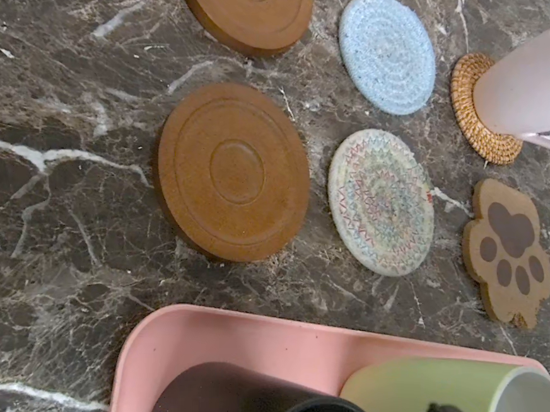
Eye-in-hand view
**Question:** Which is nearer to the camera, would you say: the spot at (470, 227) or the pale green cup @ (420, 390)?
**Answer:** The pale green cup @ (420, 390).

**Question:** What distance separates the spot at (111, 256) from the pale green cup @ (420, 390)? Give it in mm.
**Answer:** 184 millimetres.

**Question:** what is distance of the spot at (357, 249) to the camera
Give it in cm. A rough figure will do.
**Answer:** 32 centimetres.

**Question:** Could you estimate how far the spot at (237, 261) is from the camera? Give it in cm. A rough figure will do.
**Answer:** 26 centimetres.

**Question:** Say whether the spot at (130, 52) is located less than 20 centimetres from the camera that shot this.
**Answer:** No.

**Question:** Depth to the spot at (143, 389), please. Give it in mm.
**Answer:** 220 millimetres.

